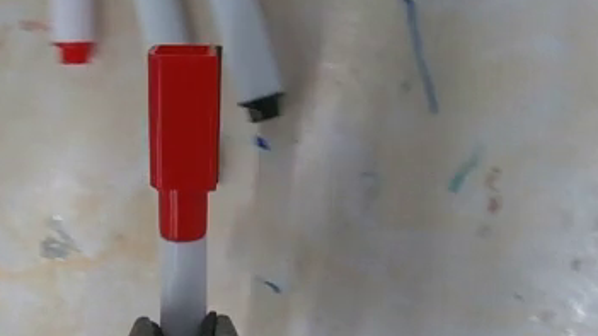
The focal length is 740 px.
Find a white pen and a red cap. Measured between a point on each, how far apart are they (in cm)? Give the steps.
White pen: at (72, 23), depth ≈ 16.6 cm
Red cap: at (181, 63), depth ≈ 12.0 cm
Gap in the image plane ≈ 3.3 cm
Depth gap = 16.6 − 12.0 = 4.6 cm
Straight-line distance = √(gap in the image plane² + depth gap²) = √(3.3² + 4.6²) = 5.7 cm
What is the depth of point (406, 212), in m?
0.160
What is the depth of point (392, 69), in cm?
15.2
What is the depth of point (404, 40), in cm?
15.0
